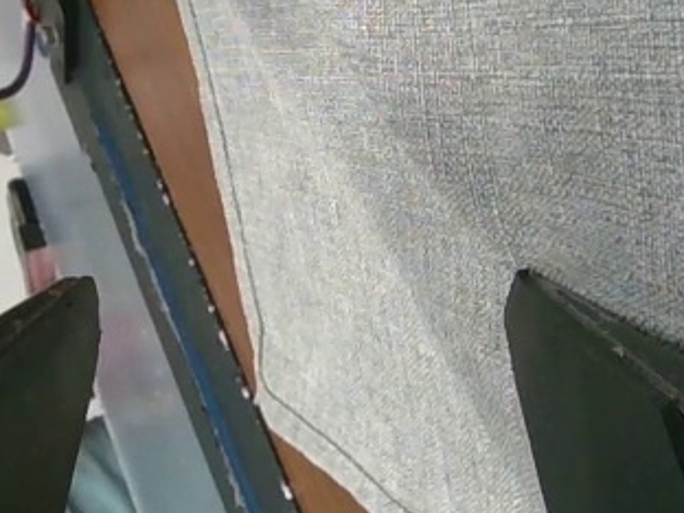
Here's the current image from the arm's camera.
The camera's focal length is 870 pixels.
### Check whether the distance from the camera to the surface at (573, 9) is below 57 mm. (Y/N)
N

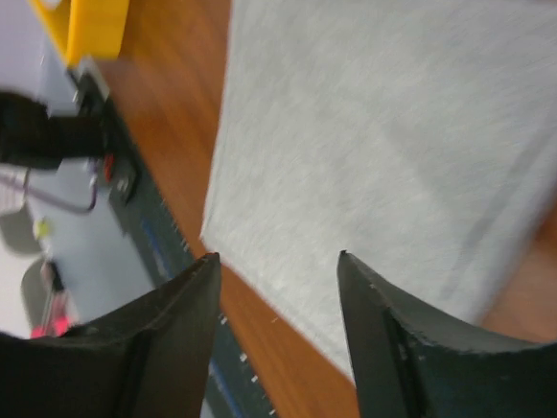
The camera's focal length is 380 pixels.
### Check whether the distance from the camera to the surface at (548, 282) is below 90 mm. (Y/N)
N

